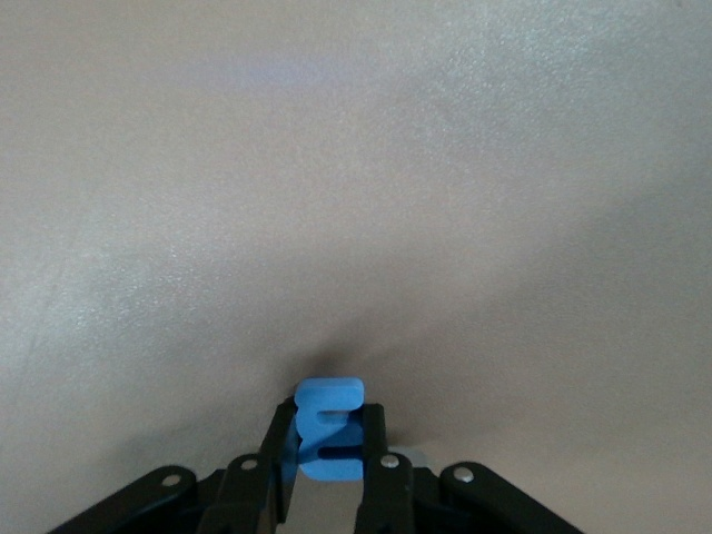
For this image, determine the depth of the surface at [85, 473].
16.5 centimeters
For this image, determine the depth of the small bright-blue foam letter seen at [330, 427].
14.3 centimeters
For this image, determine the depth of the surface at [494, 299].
14.8 centimeters
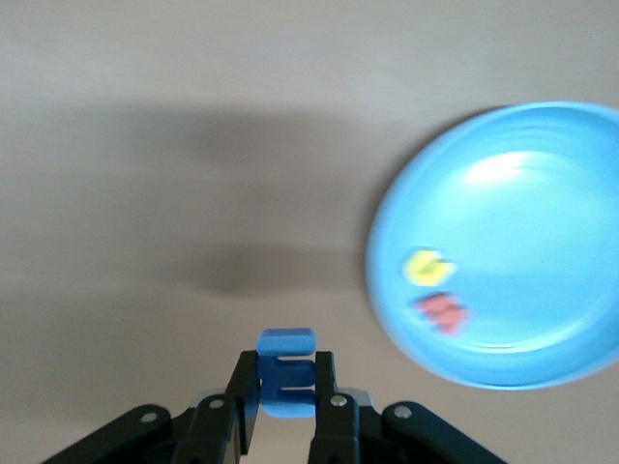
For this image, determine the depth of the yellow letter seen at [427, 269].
25.8 centimeters
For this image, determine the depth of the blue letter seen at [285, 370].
14.4 centimeters
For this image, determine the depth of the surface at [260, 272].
27.4 centimeters
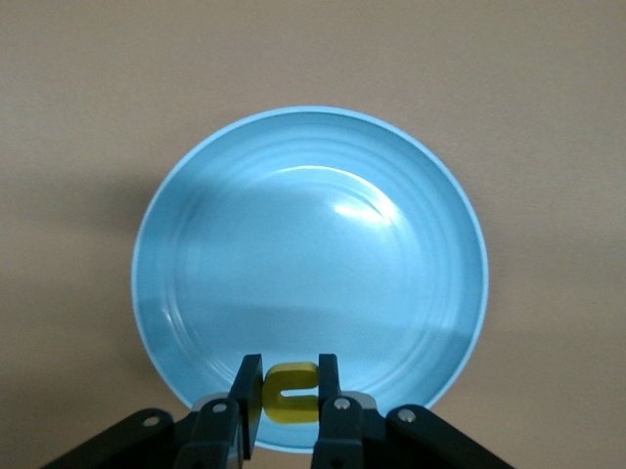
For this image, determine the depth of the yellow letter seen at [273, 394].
14.0 centimeters
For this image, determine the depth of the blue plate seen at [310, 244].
22.4 centimeters
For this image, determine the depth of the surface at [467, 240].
21.0 centimeters
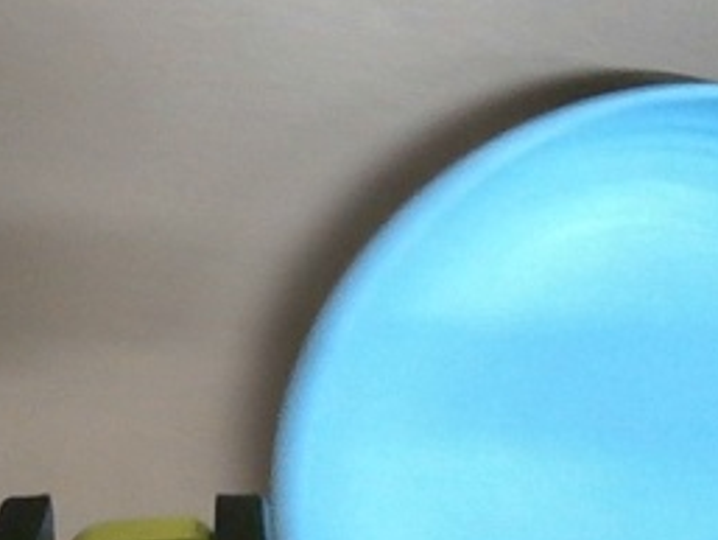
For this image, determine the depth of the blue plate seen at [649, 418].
31.5 centimeters
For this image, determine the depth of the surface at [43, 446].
27.7 centimeters
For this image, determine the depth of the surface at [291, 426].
26.6 centimeters
